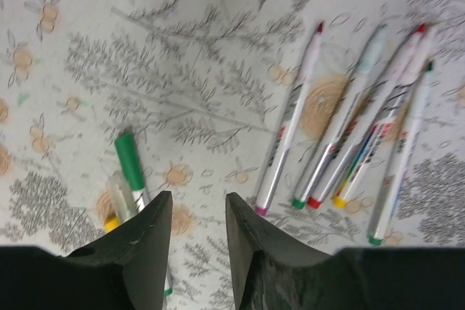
Tell me if the green pen cap near (124,143) is further right than the fingers. no
Tell me if the yellow cap near (110,219) is further right than the fingers. no
Tell me if the red cap near (314,204) is further right than the fingers. yes
